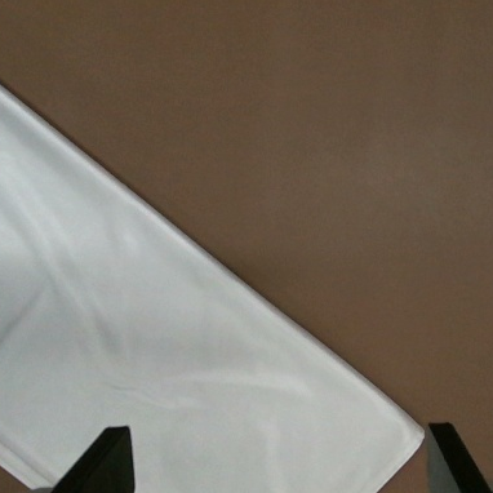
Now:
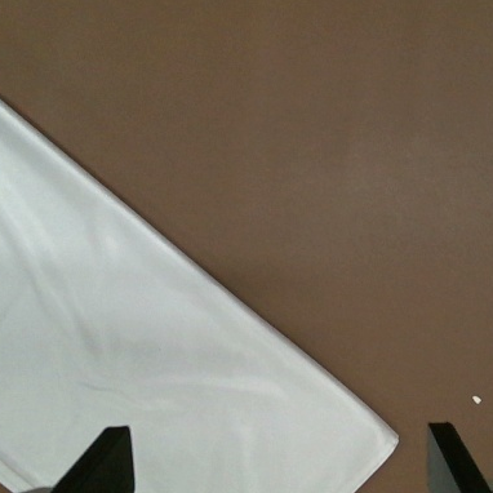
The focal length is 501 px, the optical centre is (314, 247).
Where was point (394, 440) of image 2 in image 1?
[420, 435]
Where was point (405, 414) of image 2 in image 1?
[431, 409]
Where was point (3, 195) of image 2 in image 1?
[19, 193]
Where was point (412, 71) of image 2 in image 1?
[433, 60]
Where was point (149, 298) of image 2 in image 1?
[169, 296]
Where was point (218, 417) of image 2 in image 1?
[242, 414]
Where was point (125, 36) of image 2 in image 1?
[140, 29]
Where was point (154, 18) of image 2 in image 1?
[169, 9]
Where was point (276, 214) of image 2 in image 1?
[297, 208]
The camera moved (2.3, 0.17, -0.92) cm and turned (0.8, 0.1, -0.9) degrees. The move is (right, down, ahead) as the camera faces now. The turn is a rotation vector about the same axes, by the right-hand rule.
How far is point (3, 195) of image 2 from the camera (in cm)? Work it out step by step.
Match in image 1: (19, 193)
Lens distortion: small
Corrected for the turn = (19, 193) rotated by (-0.8, -0.1, 0.9) degrees = (19, 195)
Shift in x = 19 − 3 = 16 px
Pixels from centre = 19 − 314 = -295 px
Depth = (focal length × move right − pixels from centre × move ahead) ÷ shift = (501 × 2.3 − (-295) × (-0.92)) ÷ 16 = (1152.3 − 271.4) ÷ 16 = 880.9 ÷ 16 = 55.1 cm
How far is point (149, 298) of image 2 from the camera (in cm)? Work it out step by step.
Match in image 1: (169, 296)
Lens distortion: small
Corrected for the turn = (169, 296) rotated by (-0.8, -0.1, 0.9) degrees = (167, 301)
Shift in x = 167 − 149 = 18 px
Pixels from centre = 167 − 314 = -147 px
Depth = (focal length × move right − pixels from centre × move ahead) ÷ shift = (501 × 2.3 − (-147) × (-0.92)) ÷ 18 = (1152.3 − 135.24) ÷ 18 = 1017.06 ÷ 18 = 56.5 cm
